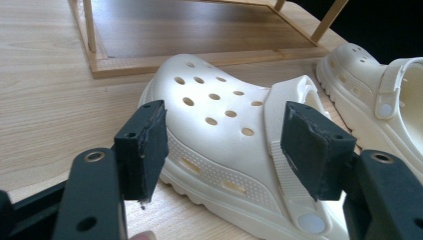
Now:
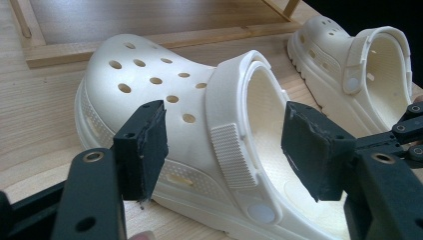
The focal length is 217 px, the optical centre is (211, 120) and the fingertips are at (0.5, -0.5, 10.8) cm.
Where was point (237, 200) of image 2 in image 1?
[289, 209]
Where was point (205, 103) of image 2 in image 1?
[264, 119]
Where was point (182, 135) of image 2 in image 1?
[241, 146]
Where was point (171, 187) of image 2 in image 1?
[224, 193]
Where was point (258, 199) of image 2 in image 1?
[311, 210]
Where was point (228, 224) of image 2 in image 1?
[274, 233]
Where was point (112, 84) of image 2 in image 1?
[177, 97]
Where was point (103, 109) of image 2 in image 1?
[170, 118]
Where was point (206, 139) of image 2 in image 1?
[263, 151]
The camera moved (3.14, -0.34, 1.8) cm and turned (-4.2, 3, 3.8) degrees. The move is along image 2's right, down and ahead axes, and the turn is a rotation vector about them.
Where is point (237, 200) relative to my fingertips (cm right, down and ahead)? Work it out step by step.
Same point in image 1: (289, 209)
Lens distortion: small
Without the rotation = (289, 209) rotated by (4.2, -3, -3.8) degrees = (280, 185)
Disparity in x = 280 − 237 = 43 px
Pixels from centre = 280 − 211 = 69 px
Depth = (focal length × move right − pixels from centre × move ahead) ÷ disparity = (217 × 3.14 − 69 × 1.8) ÷ 43 = (681.38 − 124.2) ÷ 43 = 557.18 ÷ 43 = 13.0 cm
Right of the camera = (x − centre x) × depth ÷ focal length = (237 − 211) × 13.0 ÷ 217 = 1.6 cm
Down from the camera = (y − centre y) × depth ÷ focal length = (200 − 120) × 13.0 ÷ 217 = 4.8 cm
Offset = (right, down, depth) − fingertips = (1.6, 4.8, 13.0) − (0.5, -0.5, 10.8) = (1.1, 5.3, 2.2) cm
Would closing now pinch that exact spot? no
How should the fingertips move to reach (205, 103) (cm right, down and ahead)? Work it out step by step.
Same point in image 1: (264, 119)
Lens distortion: small
Without the rotation = (264, 119) rotated by (4.2, -3, -3.8) degrees = (252, 100)
Disparity in x = 252 − 205 = 47 px
Pixels from centre = 252 − 211 = 41 px
Depth = (focal length × move right − pixels from centre × move ahead) ÷ disparity = (217 × 3.14 − 41 × 1.8) ÷ 47 = (681.38 − 73.8) ÷ 47 = 607.58 ÷ 47 = 12.9 cm
Right of the camera = (x − centre x) × depth ÷ focal length = (205 − 211) × 12.9 ÷ 217 = -0.4 cm
Down from the camera = (y − centre y) × depth ÷ focal length = (103 − 120) × 12.9 ÷ 217 = -1.0 cm
Offset = (right, down, depth) − fingertips = (-0.4, -1.0, 12.9) − (0.5, -0.5, 10.8) = (-0.9, -0.5, 2.1) cm
Would closing now pinch that exact spot? no
